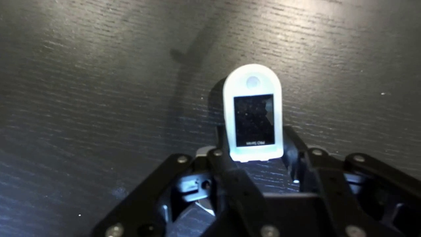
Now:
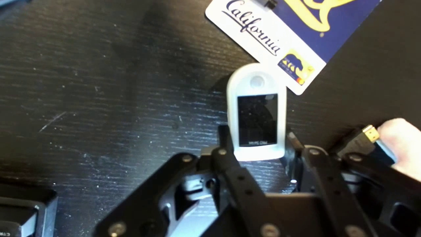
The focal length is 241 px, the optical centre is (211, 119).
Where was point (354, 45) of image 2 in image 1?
out of view
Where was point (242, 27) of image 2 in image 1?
out of view
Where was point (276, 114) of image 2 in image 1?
moved
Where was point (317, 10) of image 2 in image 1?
out of view
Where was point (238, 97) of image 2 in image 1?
moved
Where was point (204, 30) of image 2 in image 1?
out of view
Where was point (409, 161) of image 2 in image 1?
out of view
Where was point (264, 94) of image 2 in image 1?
moved
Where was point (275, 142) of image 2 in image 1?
moved
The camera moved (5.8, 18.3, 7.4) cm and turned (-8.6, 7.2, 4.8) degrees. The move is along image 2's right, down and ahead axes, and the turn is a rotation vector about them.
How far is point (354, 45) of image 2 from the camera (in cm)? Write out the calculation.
Same point in image 1: out of view, so can't triangulate
Depth by eye ≈ 17.8 cm
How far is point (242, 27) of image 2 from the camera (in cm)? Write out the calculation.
Same point in image 1: out of view, so can't triangulate
Depth by eye ≈ 16.3 cm
